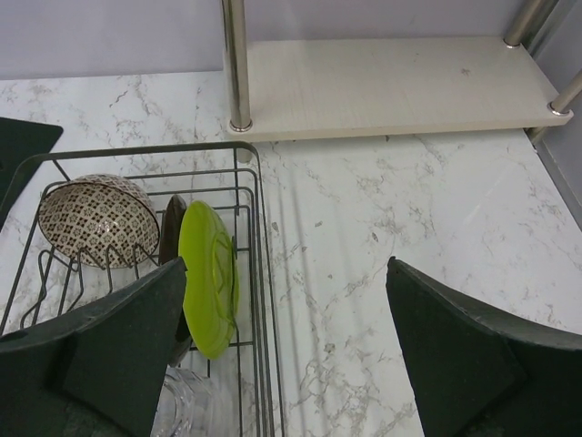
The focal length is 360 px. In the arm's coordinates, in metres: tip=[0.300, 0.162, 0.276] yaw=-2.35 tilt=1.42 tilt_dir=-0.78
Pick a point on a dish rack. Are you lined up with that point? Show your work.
Dish rack: pixel (51, 284)
Where the gripper would land if lowered vertically: (289, 371)
Offset right in the image ≈ -0.280 m
Offset up in the image ≈ 0.097 m
Image right, in the arm's axes = (cos(yaw), sin(yaw)) = (cos(-2.35), sin(-2.35)) = (-0.703, -0.711)
Image up, in the arm's axes = (-sin(yaw), cos(yaw)) = (0.711, -0.703)
Move = offset right · image right + offset up · image up = -0.280 · (-0.703, -0.711) + 0.097 · (0.711, -0.703) = (0.266, 0.131) m
Goal = tip + move = (0.300, 0.162) + (0.266, 0.131) = (0.566, 0.293) m
Length of the move = √(0.266² + 0.131²) = 0.297 m
Lined up (within 0.02 m)? 0.297 ≥ 0.02, so no
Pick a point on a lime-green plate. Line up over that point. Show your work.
Lime-green plate: pixel (205, 245)
Where the gripper would land if lowered vertically: (289, 371)
Offset right in the image ≈ -0.071 m
Offset up in the image ≈ 0.085 m
Image right, in the arm's axes = (cos(yaw), sin(yaw)) = (cos(-2.35), sin(-2.35)) = (-0.703, -0.711)
Image up, in the arm's axes = (-sin(yaw), cos(yaw)) = (0.711, -0.703)
Move = offset right · image right + offset up · image up = -0.071 · (-0.703, -0.711) + 0.085 · (0.711, -0.703) = (0.110, -0.009) m
Goal = tip + move = (0.300, 0.162) + (0.110, -0.009) = (0.410, 0.153) m
Length of the move = √(0.110² + (-0.009)²) = 0.110 m
Already lined up (within 0.02 m)? 0.110 ≥ 0.02, so no
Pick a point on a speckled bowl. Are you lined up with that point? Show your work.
Speckled bowl: pixel (95, 216)
Where the gripper would land if lowered vertically: (289, 371)
Offset right in the image ≈ -0.217 m
Offset up in the image ≈ 0.157 m
Image right, in the arm's axes = (cos(yaw), sin(yaw)) = (cos(-2.35), sin(-2.35)) = (-0.703, -0.711)
Image up, in the arm's axes = (-sin(yaw), cos(yaw)) = (0.711, -0.703)
Move = offset right · image right + offset up · image up = -0.217 · (-0.703, -0.711) + 0.157 · (0.711, -0.703) = (0.264, 0.044) m
Goal = tip + move = (0.300, 0.162) + (0.264, 0.044) = (0.564, 0.206) m
Length of the move = √(0.264² + 0.044²) = 0.268 m
Lined up (within 0.02 m)? 0.268 ≥ 0.02, so no
